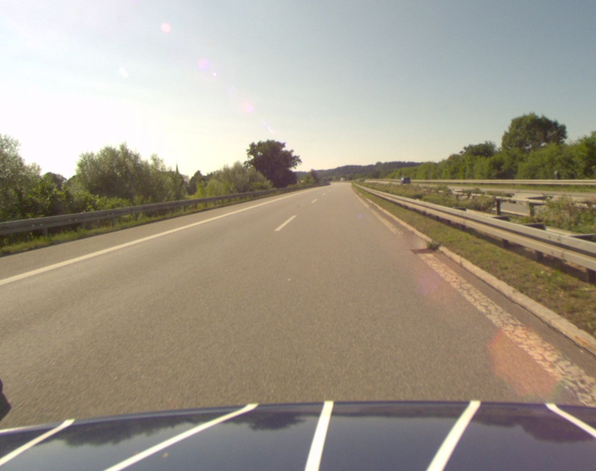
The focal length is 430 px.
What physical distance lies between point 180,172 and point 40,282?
31.3 meters

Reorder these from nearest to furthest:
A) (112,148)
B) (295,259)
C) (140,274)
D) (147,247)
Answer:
(140,274), (295,259), (147,247), (112,148)

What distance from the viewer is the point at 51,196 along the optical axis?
1897cm

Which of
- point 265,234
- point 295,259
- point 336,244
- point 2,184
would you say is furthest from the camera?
point 2,184

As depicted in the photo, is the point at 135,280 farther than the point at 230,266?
No

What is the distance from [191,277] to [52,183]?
48.4ft

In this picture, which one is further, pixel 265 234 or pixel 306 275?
pixel 265 234

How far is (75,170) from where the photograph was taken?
1167 inches

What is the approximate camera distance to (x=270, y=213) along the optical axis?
2273cm

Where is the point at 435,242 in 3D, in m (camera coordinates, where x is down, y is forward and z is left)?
(0.15, 9.92, -3.23)

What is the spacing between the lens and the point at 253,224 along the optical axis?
56.9ft

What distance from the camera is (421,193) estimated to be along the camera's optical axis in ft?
65.9

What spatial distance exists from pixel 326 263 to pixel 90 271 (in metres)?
4.74

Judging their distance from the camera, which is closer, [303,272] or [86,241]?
[303,272]

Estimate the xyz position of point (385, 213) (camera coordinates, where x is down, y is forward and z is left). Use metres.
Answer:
(-1.03, 19.52, -4.09)

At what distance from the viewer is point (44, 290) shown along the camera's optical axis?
25.1 ft

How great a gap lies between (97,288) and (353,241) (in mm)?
6422

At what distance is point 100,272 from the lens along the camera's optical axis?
9024 millimetres

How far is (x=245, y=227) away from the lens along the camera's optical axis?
16145 mm

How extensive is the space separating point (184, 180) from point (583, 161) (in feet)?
113

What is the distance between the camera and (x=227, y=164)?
60.8 meters

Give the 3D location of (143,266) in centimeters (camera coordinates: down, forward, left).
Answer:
(60, 932, 314)

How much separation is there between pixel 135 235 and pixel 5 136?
11261mm
